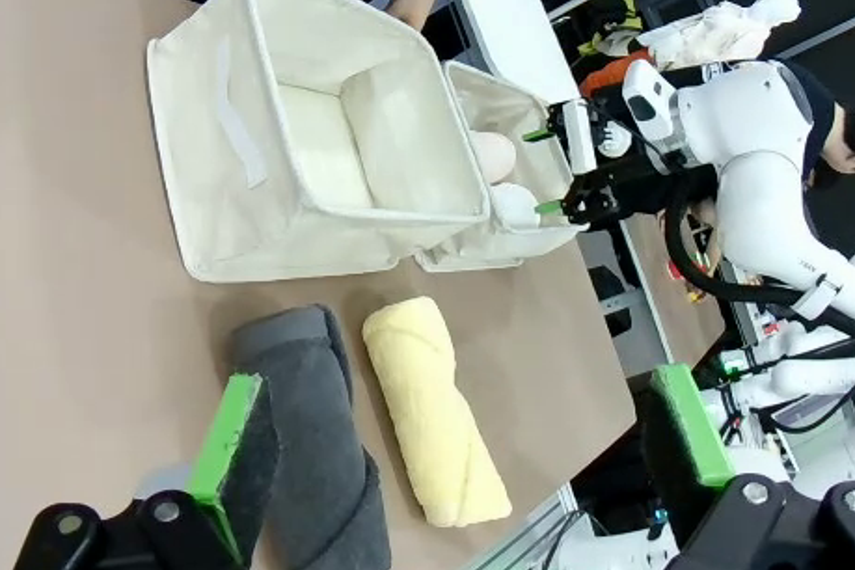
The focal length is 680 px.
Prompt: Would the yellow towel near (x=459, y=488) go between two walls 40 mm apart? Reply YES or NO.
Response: NO

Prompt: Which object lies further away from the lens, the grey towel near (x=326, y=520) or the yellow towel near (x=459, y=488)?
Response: yellow towel

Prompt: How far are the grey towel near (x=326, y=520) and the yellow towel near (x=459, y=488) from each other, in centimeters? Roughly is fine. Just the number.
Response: 18

